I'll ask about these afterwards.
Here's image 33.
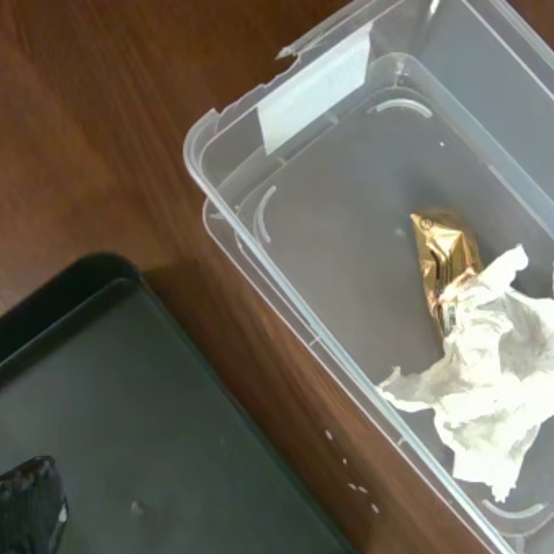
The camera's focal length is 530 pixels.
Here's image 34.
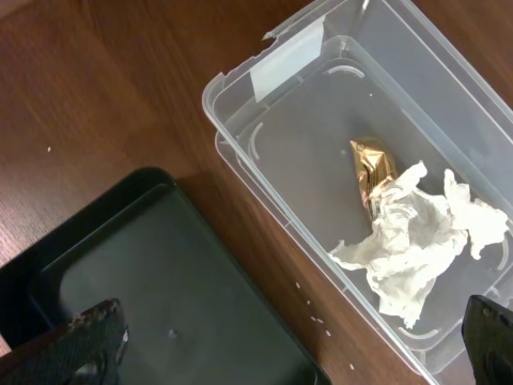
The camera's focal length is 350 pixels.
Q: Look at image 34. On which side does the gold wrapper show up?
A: right
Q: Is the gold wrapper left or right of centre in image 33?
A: right
